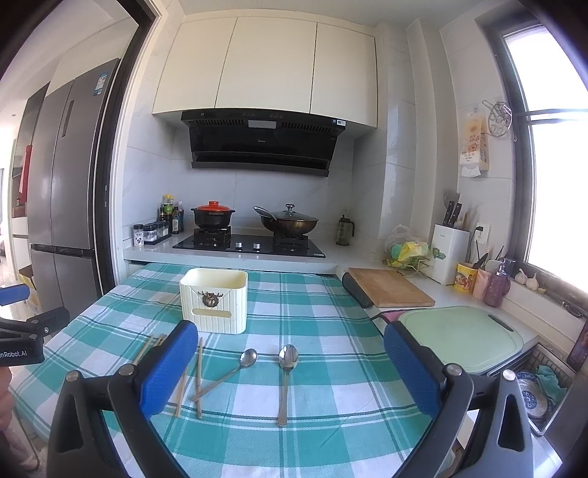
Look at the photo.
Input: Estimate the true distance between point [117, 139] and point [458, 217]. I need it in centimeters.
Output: 156.7 centimeters.
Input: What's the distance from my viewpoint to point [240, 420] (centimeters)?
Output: 28.5 centimeters.
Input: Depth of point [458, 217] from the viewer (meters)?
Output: 0.799 meters.
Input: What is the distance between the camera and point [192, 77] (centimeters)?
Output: 87.6 centimeters.
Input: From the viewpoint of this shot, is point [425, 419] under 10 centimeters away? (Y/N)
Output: N.
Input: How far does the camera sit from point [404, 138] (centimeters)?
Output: 95.6 centimeters.
